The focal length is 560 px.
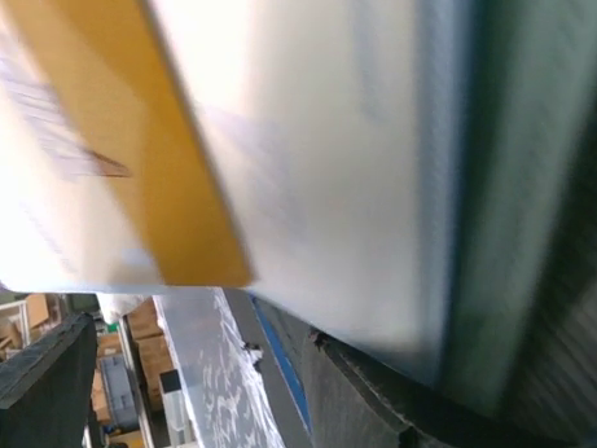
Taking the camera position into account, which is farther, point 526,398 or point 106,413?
point 106,413

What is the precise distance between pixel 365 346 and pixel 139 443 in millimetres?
3803

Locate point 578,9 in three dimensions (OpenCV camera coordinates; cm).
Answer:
(3.2, -2.5, 7.4)

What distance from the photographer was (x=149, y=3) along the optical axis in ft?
0.291

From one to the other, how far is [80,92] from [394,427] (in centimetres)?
7.9

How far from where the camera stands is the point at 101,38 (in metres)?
0.094

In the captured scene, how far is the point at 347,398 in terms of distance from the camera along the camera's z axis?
102 millimetres

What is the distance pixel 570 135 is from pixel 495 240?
0.79 inches

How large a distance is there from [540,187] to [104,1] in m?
0.072

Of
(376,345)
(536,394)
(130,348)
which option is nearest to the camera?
(536,394)

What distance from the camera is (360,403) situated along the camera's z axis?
9.4 centimetres

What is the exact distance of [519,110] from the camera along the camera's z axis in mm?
81

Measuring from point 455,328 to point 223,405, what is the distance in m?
0.321

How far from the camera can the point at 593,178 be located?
3.05 inches

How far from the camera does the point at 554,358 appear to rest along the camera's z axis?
90mm

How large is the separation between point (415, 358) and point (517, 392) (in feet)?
0.068

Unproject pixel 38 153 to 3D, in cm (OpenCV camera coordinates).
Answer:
(-5.5, -1.5, 11.3)

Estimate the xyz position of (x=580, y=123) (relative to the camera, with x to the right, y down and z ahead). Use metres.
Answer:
(0.035, -0.012, 0.077)

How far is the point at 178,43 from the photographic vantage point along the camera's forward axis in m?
0.092

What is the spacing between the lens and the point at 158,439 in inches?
133.76

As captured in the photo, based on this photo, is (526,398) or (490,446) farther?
(526,398)

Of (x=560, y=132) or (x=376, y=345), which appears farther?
(x=376, y=345)

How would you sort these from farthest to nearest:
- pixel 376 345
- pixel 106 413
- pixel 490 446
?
pixel 106 413 > pixel 376 345 > pixel 490 446
